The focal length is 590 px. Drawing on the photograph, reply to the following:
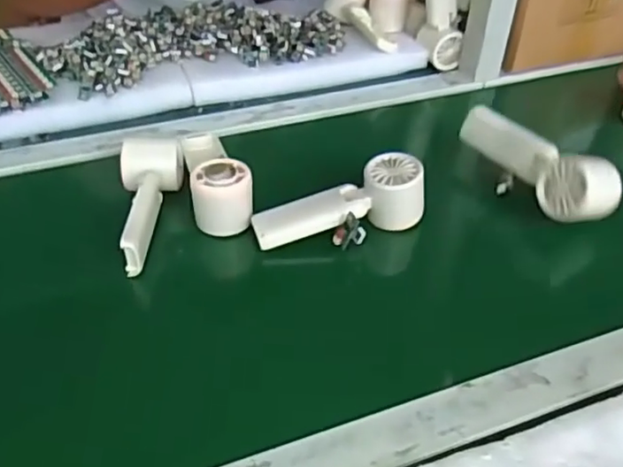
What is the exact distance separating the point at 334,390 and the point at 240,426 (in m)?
0.102

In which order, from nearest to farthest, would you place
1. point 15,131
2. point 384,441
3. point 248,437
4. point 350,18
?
point 384,441 < point 248,437 < point 15,131 < point 350,18

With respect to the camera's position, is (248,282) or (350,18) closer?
(248,282)

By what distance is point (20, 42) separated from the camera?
29.52 inches

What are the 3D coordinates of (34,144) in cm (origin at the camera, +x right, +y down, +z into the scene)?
(-30.9, -9.9, 65.1)

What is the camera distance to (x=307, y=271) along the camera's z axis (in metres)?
0.637

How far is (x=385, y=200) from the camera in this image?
551 millimetres

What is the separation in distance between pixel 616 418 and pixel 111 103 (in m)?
0.597

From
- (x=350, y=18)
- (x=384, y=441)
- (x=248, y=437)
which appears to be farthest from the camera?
(x=350, y=18)

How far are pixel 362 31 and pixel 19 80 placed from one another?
43.3 centimetres

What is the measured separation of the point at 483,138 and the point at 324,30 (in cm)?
29.6

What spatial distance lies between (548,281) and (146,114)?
1.617 feet

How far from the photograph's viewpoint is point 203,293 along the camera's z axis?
1.927 feet

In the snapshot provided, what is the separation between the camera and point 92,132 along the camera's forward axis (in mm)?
693

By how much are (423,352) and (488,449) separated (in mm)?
233

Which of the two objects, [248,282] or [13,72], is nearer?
[248,282]

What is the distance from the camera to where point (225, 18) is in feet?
2.558

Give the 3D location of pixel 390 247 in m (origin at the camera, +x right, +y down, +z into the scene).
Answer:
(0.078, 0.014, 0.589)

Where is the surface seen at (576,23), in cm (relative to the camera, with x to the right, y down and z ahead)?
(35.0, -27.8, 78.9)

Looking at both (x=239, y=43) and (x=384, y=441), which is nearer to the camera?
(x=384, y=441)

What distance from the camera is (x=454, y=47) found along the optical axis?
0.799 meters

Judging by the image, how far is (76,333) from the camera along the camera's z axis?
26.90 inches

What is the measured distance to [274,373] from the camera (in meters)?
0.607
